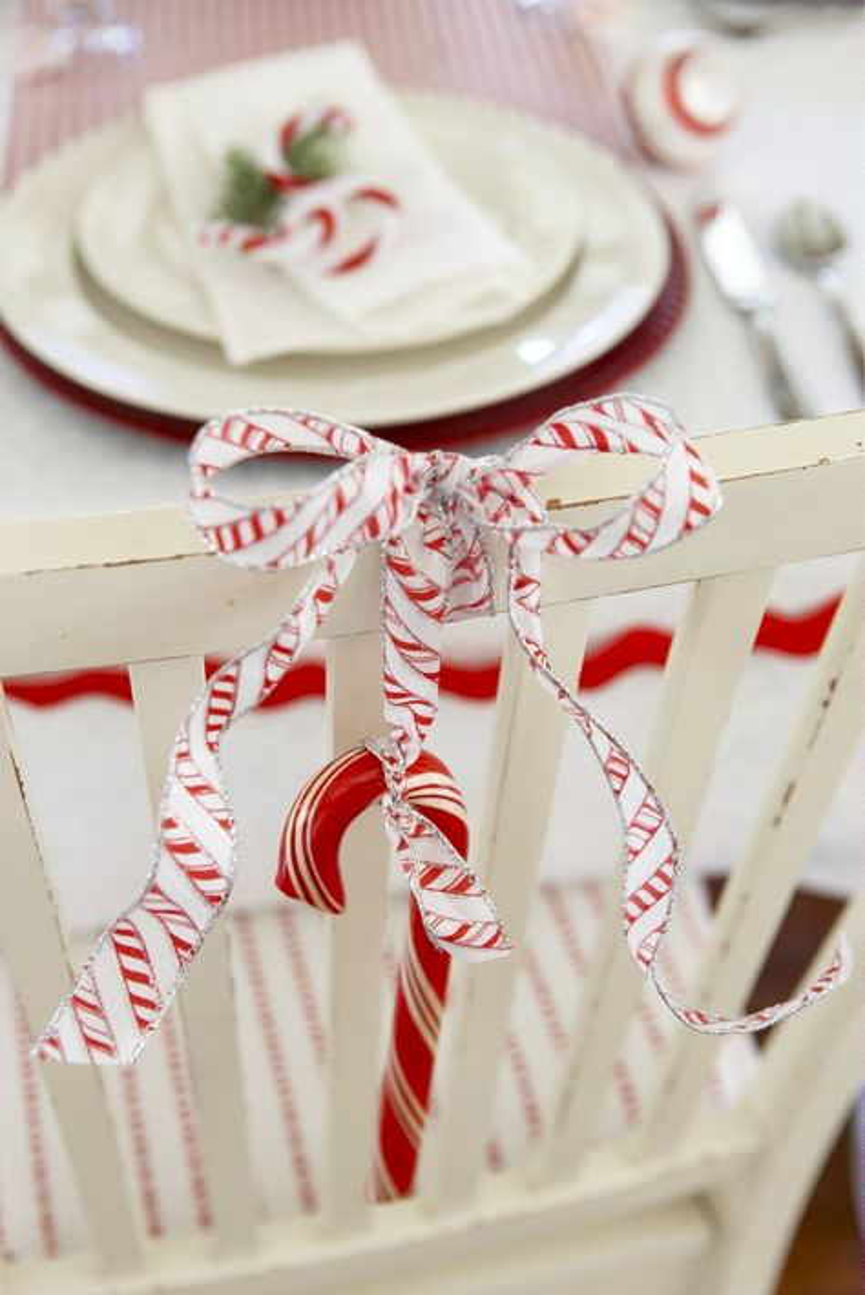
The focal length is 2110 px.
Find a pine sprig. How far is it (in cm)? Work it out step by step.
Pixel: (261, 188)
Edge pixels: (214, 216), (343, 132)
Size in the image = sqrt((343 - 214)^2 + (216 - 132)^2) = 154 px
Actual size: about 6.9 cm
Depth = focal length * actual size / size in the image = 2110 * 6.9 / 154 = 94.5 cm
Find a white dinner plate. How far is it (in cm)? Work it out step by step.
Pixel: (462, 148)
Edge pixels: (83, 254), (579, 196)
Size in the image = sqrt((579 - 83)^2 + (254 - 196)^2) = 499 px
Actual size: about 22.6 cm
Depth = focal length * actual size / size in the image = 2110 * 22.6 / 499 = 95.6 cm
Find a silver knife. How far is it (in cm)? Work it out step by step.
Pixel: (747, 294)
Edge pixels: (710, 203), (796, 416)
Size in the image = sqrt((796 - 710)^2 + (416 - 203)^2) = 230 px
Actual size: about 10.4 cm
Depth = focal length * actual size / size in the image = 2110 * 10.4 / 230 = 95.4 cm
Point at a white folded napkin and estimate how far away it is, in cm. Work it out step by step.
Pixel: (378, 152)
Edge pixels: (156, 86), (491, 320)
Size in the image = sqrt((491 - 156)^2 + (320 - 86)^2) = 409 px
Actual size: about 18.1 cm
Depth = focal length * actual size / size in the image = 2110 * 18.1 / 409 = 93.4 cm
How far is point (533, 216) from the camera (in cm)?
95.8
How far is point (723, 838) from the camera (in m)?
1.002
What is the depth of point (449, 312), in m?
0.896
